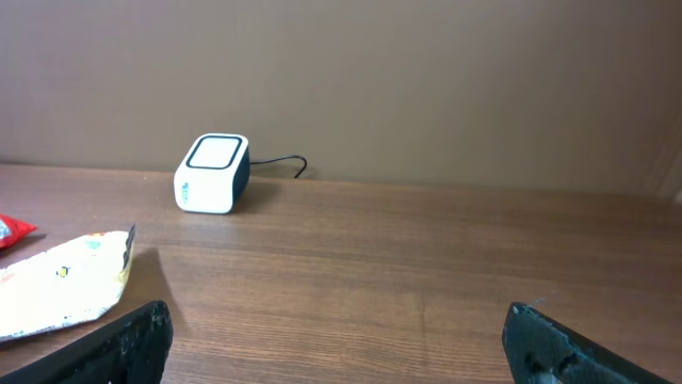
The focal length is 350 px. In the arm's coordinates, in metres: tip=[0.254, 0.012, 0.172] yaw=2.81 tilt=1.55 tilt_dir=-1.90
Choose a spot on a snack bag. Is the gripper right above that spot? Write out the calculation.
Snack bag: pixel (62, 286)
Going straight down, the gripper lands: below the image
Offset right in the image ≈ -0.246 m
Offset up in the image ≈ 0.169 m
Image right, in the arm's axes = (cos(yaw), sin(yaw)) = (cos(2.81), sin(2.81)) = (-0.946, 0.326)
Image up, in the arm's axes = (-sin(yaw), cos(yaw)) = (-0.326, -0.946)
Move = offset right × image right + offset up × image up = -0.246 × (-0.946, 0.326) + 0.169 × (-0.326, -0.946) = (0.178, -0.240) m
New position = tip + move = (0.254, 0.012) + (0.178, -0.240) = (0.432, -0.228) m
Distance to move = √(0.178² + (-0.240)²) = 0.299 m
Lined up (within 0.02 m)? 0.299 ≥ 0.02, so no
